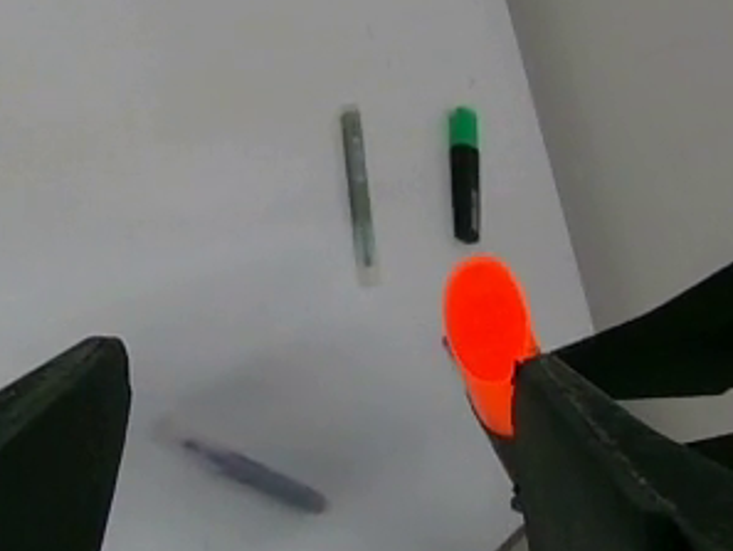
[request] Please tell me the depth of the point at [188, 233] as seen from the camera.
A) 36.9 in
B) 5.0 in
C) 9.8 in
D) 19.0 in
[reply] D
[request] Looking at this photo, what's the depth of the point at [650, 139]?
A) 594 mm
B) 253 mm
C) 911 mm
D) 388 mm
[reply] C
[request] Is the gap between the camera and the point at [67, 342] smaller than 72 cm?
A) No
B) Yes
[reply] B
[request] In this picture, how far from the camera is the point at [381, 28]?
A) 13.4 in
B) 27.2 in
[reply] B
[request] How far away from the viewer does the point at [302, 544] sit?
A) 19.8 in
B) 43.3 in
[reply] A
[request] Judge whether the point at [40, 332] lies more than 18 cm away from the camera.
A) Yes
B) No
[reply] A
